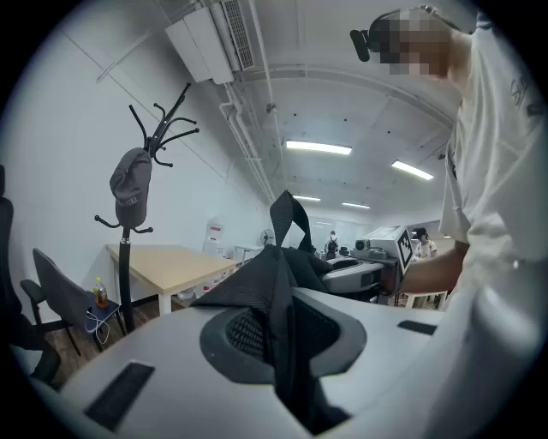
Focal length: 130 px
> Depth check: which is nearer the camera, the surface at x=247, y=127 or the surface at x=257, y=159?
I'd say the surface at x=247, y=127.
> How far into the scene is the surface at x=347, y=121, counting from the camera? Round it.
Roughly 222 cm.
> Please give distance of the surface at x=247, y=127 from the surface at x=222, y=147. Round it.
That's roughly 67 cm.
